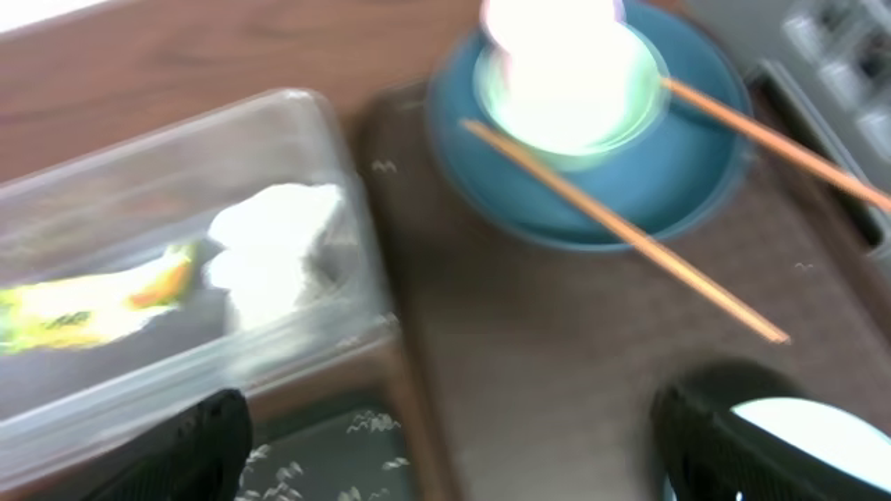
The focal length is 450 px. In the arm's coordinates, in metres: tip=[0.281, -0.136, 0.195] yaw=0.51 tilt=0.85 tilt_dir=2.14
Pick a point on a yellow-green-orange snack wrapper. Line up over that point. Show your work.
Yellow-green-orange snack wrapper: pixel (78, 312)
Going straight down, the gripper lands at: (466, 428)
Error right in the image ≈ -0.262 m
Error up in the image ≈ 0.070 m
Image right, in the arm's axes = (cos(yaw), sin(yaw)) = (cos(0.51), sin(0.51)) = (0.873, 0.488)
Image up, in the arm's axes = (-sin(yaw), cos(yaw)) = (-0.488, 0.873)
Move = error right × image right + error up × image up = -0.262 × (0.873, 0.488) + 0.070 × (-0.488, 0.873) = (-0.263, -0.067) m
New position = tip + move = (0.281, -0.136) + (-0.263, -0.067) = (0.018, -0.203) m
Length of the move = √((-0.263)² + (-0.067)²) = 0.271 m
Lined up before the move (within 0.02 m)? 0.271 ≥ 0.02, so no
